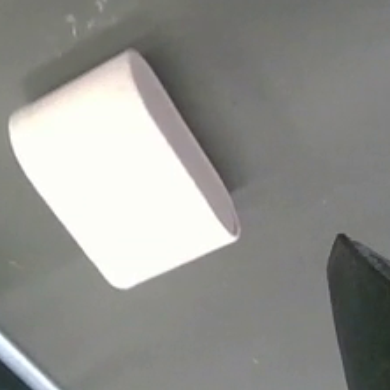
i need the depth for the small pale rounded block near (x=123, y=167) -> In this image, the depth of the small pale rounded block near (x=123, y=167) is roughly 204 millimetres.
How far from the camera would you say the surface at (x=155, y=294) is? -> In this image, the depth of the surface at (x=155, y=294) is roughly 272 millimetres.
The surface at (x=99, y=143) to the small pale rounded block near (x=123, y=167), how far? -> The surface at (x=99, y=143) and the small pale rounded block near (x=123, y=167) are 10 millimetres apart.
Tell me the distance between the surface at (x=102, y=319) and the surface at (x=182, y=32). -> The estimated distance from the surface at (x=182, y=32) to the surface at (x=102, y=319) is 125 millimetres.
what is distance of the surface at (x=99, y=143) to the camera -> The surface at (x=99, y=143) has a depth from the camera of 200 millimetres.
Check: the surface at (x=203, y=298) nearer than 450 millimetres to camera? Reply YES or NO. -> YES.
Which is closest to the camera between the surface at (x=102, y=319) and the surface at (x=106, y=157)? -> Of the surface at (x=102, y=319) and the surface at (x=106, y=157), the camera is closer to the surface at (x=106, y=157).
